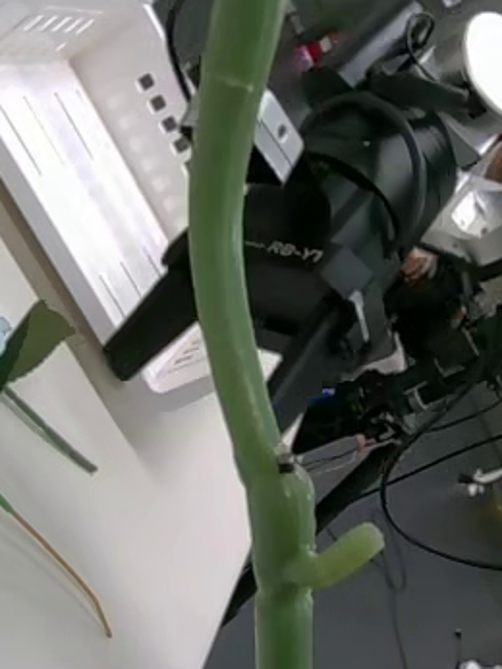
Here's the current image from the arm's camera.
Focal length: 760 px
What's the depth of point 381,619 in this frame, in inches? It's about 118.9 in away.
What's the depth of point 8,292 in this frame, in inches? It's about 23.9 in away.
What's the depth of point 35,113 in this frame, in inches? It's about 28.6 in away.
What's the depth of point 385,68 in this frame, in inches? It's about 16.3 in away.
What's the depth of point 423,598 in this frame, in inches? It's about 139.6 in away.
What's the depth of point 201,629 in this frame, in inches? It's about 25.6 in away.
